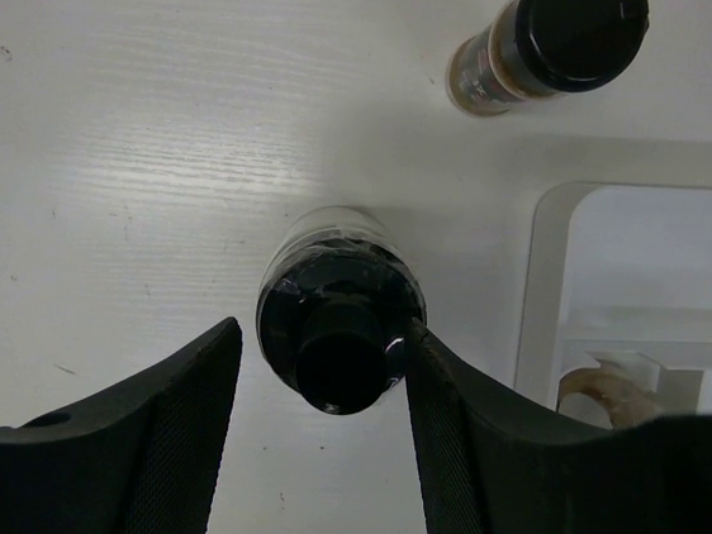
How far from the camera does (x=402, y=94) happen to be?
255 mm

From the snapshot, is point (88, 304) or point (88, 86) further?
point (88, 304)

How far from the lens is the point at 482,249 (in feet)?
0.892

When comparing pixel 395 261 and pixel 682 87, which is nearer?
pixel 395 261

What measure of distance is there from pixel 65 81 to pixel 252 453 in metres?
0.226

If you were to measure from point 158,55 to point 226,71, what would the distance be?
34mm

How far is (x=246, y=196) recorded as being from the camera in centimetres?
26.1

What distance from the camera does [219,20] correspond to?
0.800ft

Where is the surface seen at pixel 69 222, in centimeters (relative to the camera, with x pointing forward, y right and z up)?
(25.9, -15.3, 2.4)

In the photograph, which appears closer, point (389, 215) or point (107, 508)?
point (107, 508)

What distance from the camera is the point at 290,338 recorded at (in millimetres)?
158

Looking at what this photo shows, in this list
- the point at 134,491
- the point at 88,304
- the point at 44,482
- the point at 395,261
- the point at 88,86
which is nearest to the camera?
the point at 44,482

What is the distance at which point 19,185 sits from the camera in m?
0.254

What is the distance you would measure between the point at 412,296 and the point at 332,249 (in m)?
0.030

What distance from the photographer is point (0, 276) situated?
0.861 ft

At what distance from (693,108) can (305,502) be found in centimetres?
30.7

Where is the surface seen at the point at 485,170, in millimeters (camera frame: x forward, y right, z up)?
(264, 68, 51)

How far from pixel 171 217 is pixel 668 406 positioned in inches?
11.33

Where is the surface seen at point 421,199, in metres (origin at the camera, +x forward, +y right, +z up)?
(0.265, 0.034, 0.036)

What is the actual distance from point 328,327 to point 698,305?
0.248m

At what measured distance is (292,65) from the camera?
0.818ft

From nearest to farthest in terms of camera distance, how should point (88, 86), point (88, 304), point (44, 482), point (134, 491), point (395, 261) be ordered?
1. point (44, 482)
2. point (134, 491)
3. point (395, 261)
4. point (88, 86)
5. point (88, 304)

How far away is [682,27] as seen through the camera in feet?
0.835
